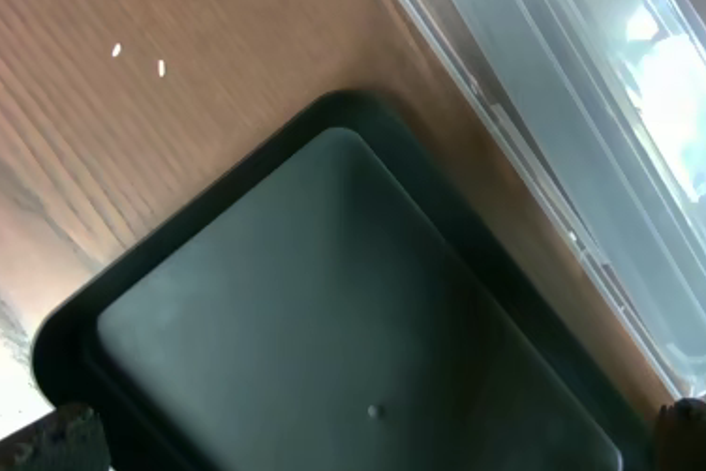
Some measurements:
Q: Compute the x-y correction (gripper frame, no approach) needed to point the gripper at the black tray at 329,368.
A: Shift 0.9 in to the left and 5.0 in down.
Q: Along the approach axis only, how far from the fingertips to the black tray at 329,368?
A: 6.6 in in the pointing direction.
